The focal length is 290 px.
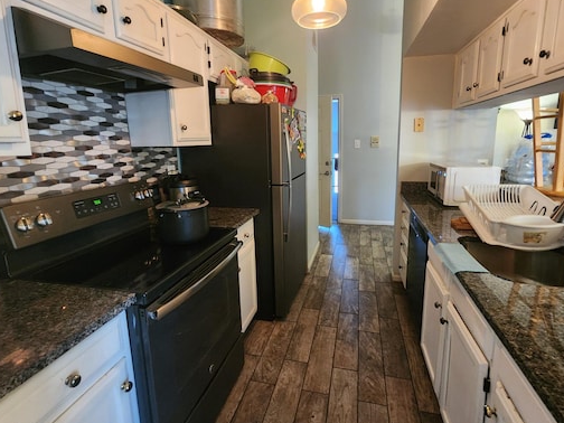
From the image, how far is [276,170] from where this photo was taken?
1993mm

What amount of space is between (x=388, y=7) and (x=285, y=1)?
2150mm

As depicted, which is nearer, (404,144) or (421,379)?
(421,379)

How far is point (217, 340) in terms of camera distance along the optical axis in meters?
1.51

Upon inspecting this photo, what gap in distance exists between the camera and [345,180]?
4488 millimetres

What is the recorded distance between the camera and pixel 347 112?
4.21m

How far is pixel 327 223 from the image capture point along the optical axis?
4.56 meters

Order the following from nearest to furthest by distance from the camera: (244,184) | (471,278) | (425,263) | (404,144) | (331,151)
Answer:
(471,278) → (425,263) → (244,184) → (404,144) → (331,151)

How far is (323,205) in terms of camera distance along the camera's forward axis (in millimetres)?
4501

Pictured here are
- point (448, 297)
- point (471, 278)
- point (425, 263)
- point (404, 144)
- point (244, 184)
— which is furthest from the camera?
point (404, 144)

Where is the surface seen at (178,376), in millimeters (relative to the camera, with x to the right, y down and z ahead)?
(-403, 640, 1217)

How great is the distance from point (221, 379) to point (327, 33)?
14.1ft

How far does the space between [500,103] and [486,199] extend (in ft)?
2.66

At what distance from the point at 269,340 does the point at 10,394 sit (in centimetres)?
161

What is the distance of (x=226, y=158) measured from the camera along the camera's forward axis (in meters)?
2.05

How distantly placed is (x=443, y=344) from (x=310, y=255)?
6.27 ft

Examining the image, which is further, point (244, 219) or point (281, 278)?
point (281, 278)

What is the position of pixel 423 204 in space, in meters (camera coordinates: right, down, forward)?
(1.06, -0.06, 2.17)

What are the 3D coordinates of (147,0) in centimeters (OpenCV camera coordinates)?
(-65, -102, 135)

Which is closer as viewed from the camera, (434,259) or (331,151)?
(434,259)

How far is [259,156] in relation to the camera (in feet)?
6.50

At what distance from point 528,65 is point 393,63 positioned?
118 inches

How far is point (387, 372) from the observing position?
1.83 metres
